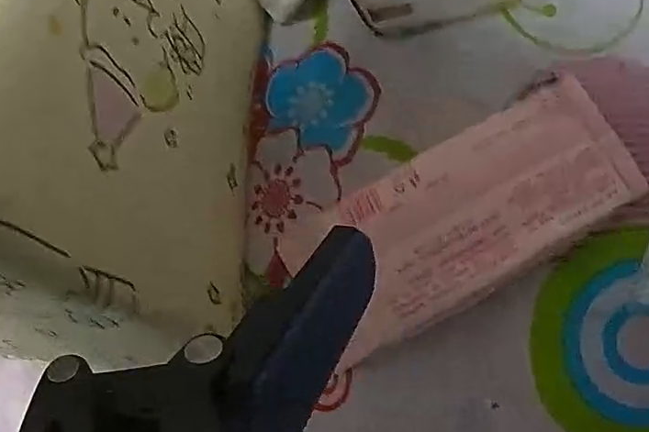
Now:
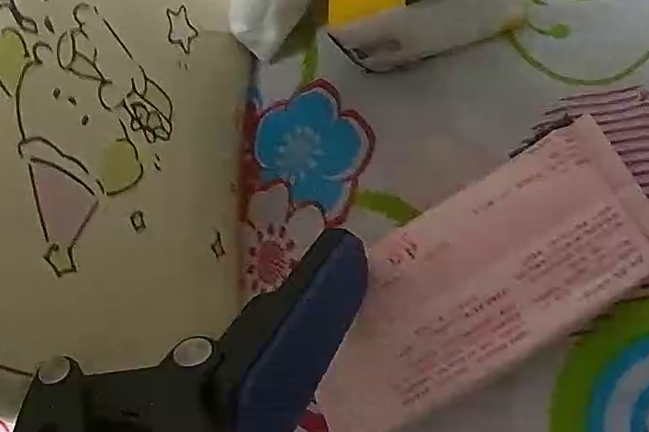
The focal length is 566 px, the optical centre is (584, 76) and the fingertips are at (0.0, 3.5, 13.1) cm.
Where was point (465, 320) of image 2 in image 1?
[459, 240]
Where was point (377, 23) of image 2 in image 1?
out of view
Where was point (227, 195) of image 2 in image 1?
[240, 136]
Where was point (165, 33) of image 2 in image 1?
out of view
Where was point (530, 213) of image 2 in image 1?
[520, 151]
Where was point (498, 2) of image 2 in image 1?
out of view
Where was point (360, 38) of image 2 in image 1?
[377, 2]
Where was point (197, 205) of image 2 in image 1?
[218, 137]
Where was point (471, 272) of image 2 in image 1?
[467, 200]
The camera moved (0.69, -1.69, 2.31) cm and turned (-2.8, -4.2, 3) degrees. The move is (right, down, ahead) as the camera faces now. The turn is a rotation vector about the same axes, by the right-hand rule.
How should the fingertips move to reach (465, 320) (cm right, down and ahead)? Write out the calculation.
Same point in image 1: (459, 240)
Lens distortion: too large to triangulate
Estimated depth ≈ 10.9 cm
Right of the camera ≈ -2.5 cm
Down from the camera ≈ 5.1 cm
From the fingertips = (right, down, depth) − fingertips = (-2.5, 5.1, 10.9) − (0.0, 3.5, 13.1) = (-2.5, 1.6, -2.2) cm
If I closed now, would that point be between the fingertips? maybe
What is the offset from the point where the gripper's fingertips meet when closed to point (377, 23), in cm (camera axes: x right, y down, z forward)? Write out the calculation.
Same point in image 1: out of view, so can't triangulate
Estimated depth ≈ 13.3 cm
Right of the camera ≈ -5.1 cm
Down from the camera ≈ -1.3 cm
From the fingertips = (right, down, depth) − fingertips = (-5.1, -1.3, 13.3) − (0.0, 3.5, 13.1) = (-5.1, -4.8, 0.2) cm
If I closed now, would that point be between the fingertips? no
